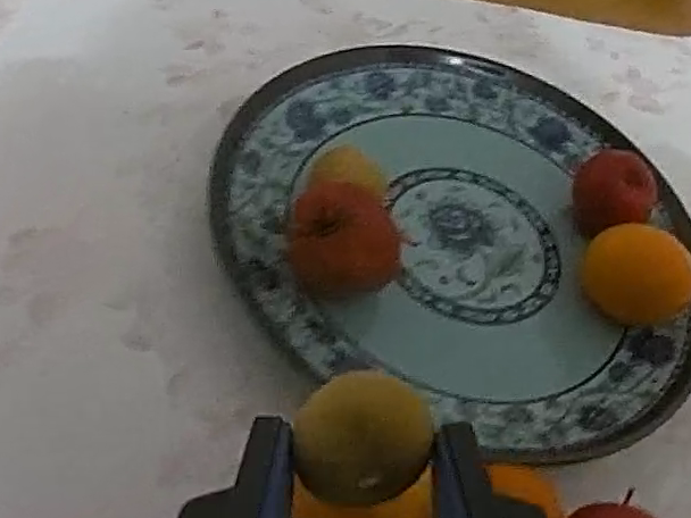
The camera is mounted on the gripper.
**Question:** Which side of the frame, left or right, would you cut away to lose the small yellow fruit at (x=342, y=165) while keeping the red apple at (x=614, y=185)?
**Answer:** Left.

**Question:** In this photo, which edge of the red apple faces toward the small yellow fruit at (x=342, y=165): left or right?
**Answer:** Left.

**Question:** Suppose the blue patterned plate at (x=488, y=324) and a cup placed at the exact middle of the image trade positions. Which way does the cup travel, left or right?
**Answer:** Right.

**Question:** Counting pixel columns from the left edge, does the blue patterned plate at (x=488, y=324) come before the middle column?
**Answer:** No.

